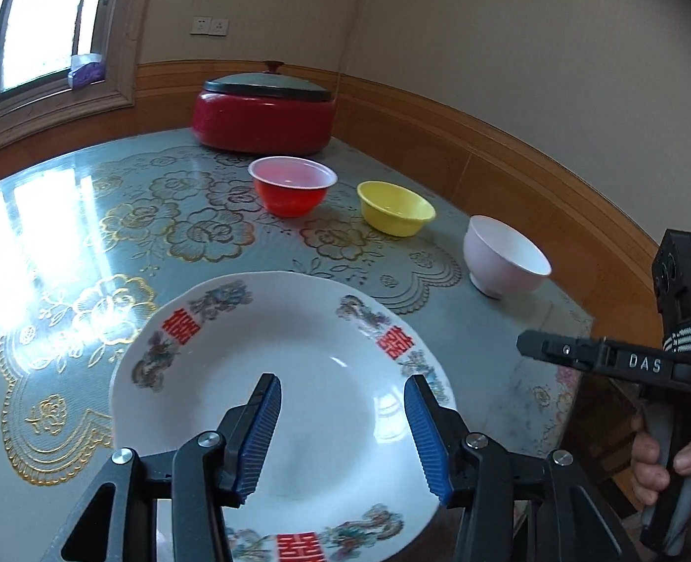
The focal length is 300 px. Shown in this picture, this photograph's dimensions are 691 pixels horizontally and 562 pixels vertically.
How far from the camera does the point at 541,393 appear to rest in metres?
0.267

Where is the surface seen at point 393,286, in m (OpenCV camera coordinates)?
(0.055, 0.006, 0.344)

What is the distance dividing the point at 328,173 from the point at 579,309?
0.506 m

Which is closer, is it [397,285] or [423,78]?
[397,285]

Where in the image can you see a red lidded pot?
(265, 114)

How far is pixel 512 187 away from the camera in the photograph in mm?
1098

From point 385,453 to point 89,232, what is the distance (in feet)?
1.338

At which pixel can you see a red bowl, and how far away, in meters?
[292,191], 0.352 meters

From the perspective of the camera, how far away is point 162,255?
286 millimetres

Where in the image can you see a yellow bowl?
(396, 208)

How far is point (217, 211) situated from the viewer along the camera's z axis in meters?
0.375

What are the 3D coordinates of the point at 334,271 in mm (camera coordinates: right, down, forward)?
(-12, -10, 337)

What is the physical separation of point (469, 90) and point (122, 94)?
148.0 centimetres

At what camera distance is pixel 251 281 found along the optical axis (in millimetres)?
216

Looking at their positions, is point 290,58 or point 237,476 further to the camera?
point 290,58

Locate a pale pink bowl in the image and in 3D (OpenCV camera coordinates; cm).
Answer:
[504,262], at (18.1, -2.3, 31.2)

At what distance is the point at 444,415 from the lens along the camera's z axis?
0.289 ft

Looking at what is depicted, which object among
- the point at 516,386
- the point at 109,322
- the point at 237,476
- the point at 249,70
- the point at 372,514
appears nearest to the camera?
the point at 237,476

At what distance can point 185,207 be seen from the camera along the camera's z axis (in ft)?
1.202

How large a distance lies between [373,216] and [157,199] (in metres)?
0.314

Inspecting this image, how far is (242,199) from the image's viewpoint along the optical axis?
41.5 centimetres
